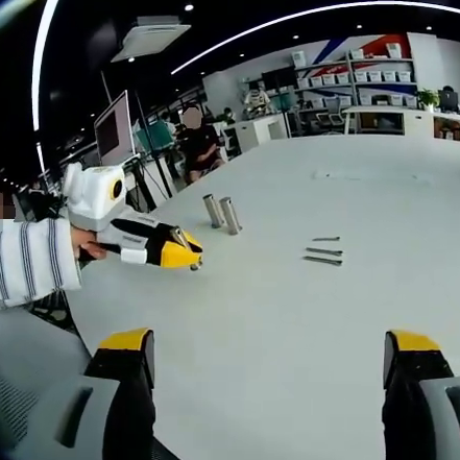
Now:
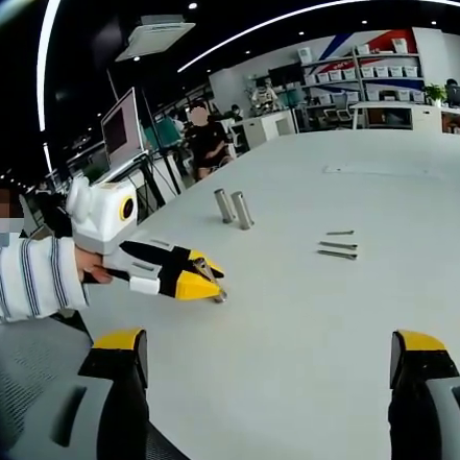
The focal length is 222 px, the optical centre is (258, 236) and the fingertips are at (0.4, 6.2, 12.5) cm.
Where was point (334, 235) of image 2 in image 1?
[321, 241]
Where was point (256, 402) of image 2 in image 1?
[245, 402]
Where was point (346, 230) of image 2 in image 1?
[333, 236]
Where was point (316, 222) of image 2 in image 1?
[304, 228]
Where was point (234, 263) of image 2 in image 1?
[223, 265]
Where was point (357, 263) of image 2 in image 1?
[343, 269]
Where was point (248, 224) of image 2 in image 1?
[236, 230]
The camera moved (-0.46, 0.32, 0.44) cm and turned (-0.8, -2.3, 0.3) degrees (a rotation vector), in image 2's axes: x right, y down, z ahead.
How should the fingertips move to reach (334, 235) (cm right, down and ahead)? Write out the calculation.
Match in image 1: (321, 241)
Lens distortion: small
Corrected for the turn = (321, 241) rotated by (0.8, 2.3, -0.3) degrees = (331, 238)
Disparity in x = 331 - 334 = -3 px, too small to triangulate
Estimated depth ~ 30.4 cm
Right of the camera ~ 10.9 cm
Down from the camera ~ -0.1 cm
From the fingertips = (right, down, depth) - fingertips = (10.9, -0.1, 30.4) - (0.4, 6.2, 12.5) = (10.5, -6.3, 17.9) cm
Between the fingers? no
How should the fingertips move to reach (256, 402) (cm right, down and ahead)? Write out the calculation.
Match in image 1: (245, 402)
Lens distortion: too large to triangulate
Estimated depth ~ 14.7 cm
Right of the camera ~ -0.2 cm
Down from the camera ~ 13.8 cm
From the fingertips = (right, down, depth) - fingertips = (-0.2, 13.8, 14.7) - (0.4, 6.2, 12.5) = (-0.6, 7.6, 2.2) cm
Between the fingers? no
